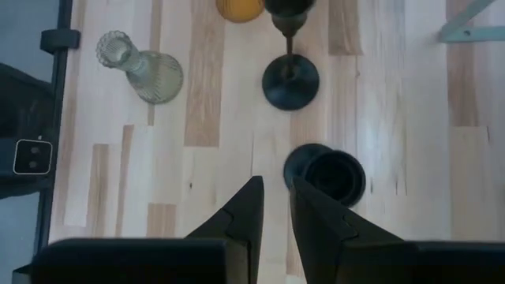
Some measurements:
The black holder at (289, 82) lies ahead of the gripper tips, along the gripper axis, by 0.19 meters.
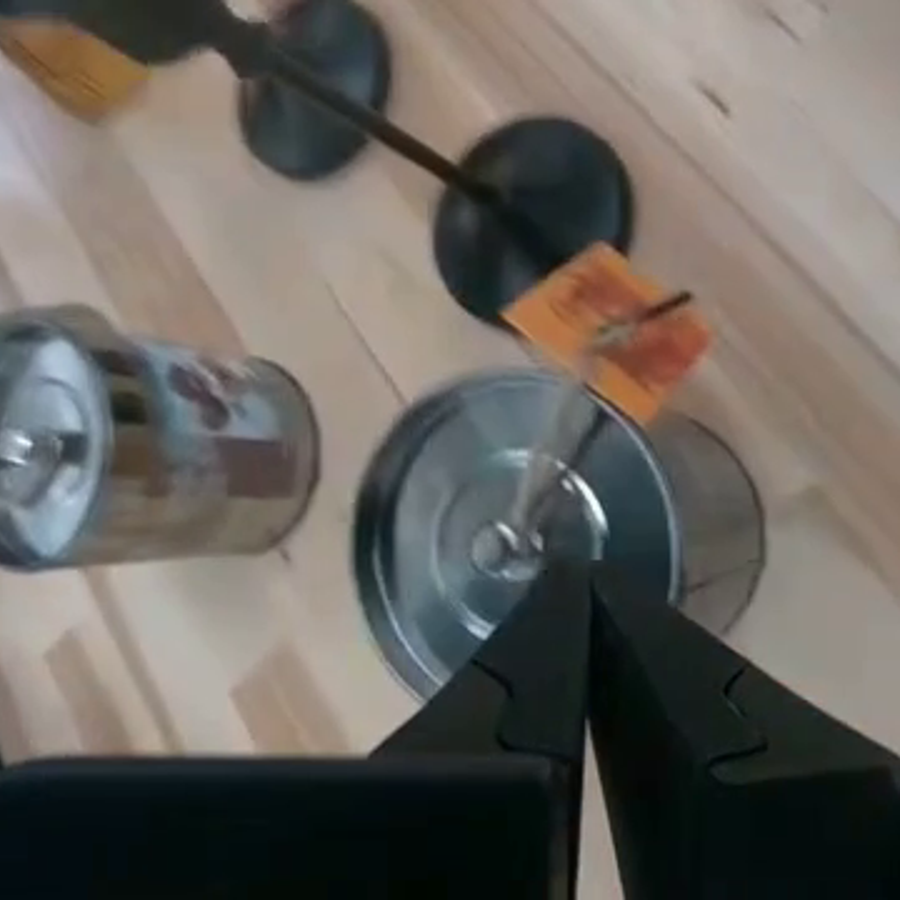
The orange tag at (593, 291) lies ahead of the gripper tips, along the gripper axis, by 0.08 meters.
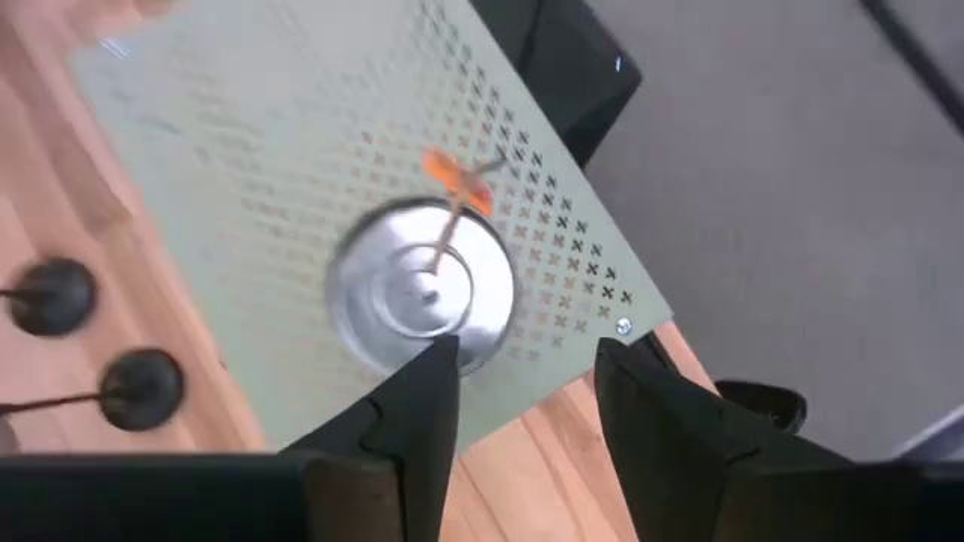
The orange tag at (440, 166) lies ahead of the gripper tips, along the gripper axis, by 0.20 meters.
